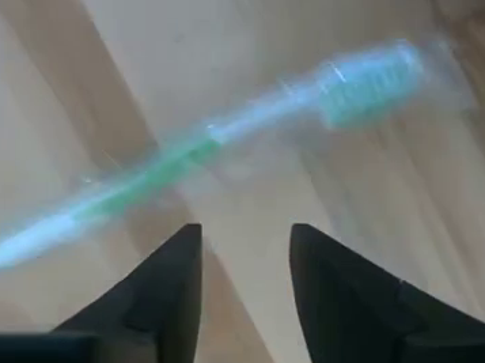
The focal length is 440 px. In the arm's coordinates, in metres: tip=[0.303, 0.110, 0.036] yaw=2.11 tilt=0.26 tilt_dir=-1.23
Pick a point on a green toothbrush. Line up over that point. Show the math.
Green toothbrush: at (199, 162)
Spot straight below the gripper: (278, 174)
Offset right in the picture ≈ -0.028 m
Offset up in the picture ≈ 0.003 m
Picture right, in the arm's axes = (cos(yaw), sin(yaw)) = (cos(2.11), sin(2.11)) = (-0.513, 0.858)
Picture up, in the arm's axes = (-sin(yaw), cos(yaw)) = (-0.858, -0.513)
Move = offset right × picture right + offset up × picture up = -0.028 × (-0.513, 0.858) + 0.003 × (-0.858, -0.513) = (0.012, -0.026) m
Target = tip + move = (0.303, 0.110) + (0.012, -0.026) = (0.315, 0.084) m
Distance to move = √(0.012² + (-0.026)²) = 0.029 m
Lined up before the move (within 0.02 m)? 0.029 ≥ 0.02, so no
